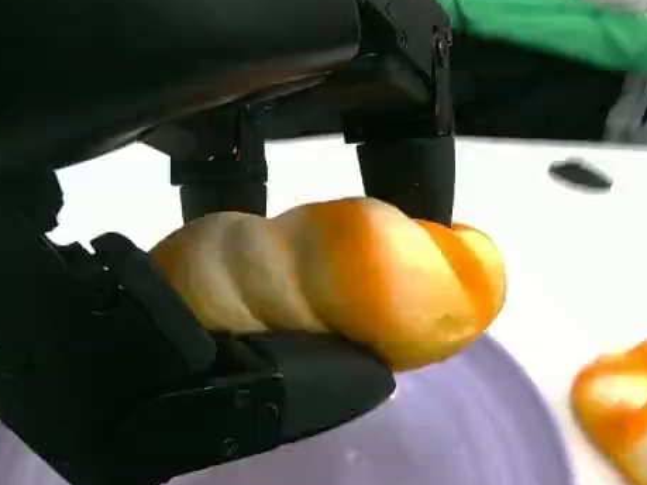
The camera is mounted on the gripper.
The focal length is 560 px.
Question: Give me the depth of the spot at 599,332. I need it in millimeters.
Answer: It's roughly 306mm from the lens.

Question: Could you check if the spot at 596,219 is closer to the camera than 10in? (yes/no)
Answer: No

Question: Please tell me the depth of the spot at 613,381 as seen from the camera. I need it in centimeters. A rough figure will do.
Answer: Its depth is about 24cm.

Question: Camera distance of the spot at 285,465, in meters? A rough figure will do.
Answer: Roughly 0.22m from the viewpoint.

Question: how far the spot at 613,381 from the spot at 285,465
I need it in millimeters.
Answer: It's about 148mm.

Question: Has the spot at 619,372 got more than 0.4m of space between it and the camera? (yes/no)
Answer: No

